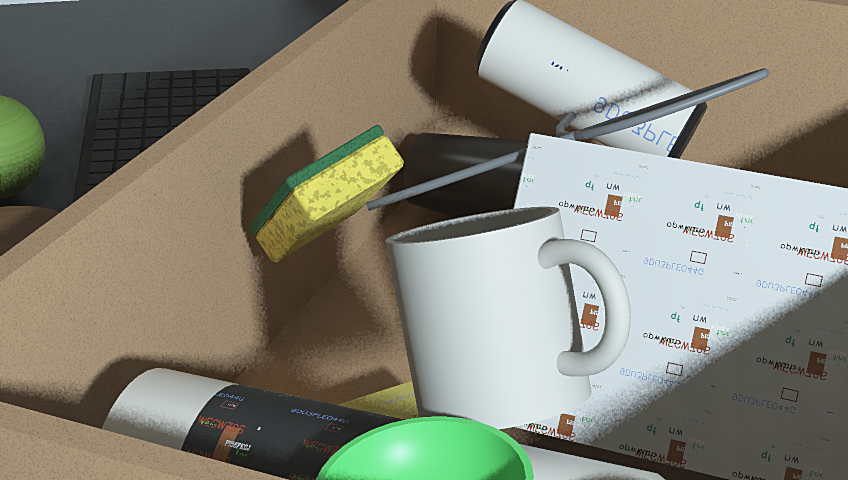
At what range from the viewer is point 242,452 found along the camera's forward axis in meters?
0.626

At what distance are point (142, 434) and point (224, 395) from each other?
3.9 cm

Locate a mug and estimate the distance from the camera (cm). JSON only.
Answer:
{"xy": [501, 316], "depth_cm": 60.0}

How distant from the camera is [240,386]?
0.667m

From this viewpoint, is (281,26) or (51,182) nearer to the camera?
(51,182)

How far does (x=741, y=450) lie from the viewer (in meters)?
0.736

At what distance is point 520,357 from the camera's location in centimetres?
60.3

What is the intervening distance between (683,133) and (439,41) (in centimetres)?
26.4

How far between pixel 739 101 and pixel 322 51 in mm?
295

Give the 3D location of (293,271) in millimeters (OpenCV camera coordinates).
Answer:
(-80, 19, 915)

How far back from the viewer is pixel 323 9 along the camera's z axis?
1428 millimetres

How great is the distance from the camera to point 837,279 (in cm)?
73.1

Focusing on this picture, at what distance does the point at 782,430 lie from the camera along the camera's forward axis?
73.1 cm

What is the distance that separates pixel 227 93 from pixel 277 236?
87mm

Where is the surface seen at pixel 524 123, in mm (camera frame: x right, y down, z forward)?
(72, -84, 1075)

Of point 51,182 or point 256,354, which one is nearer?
point 256,354

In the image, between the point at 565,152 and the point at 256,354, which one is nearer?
the point at 565,152

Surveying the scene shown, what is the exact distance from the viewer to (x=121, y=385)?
2.446ft
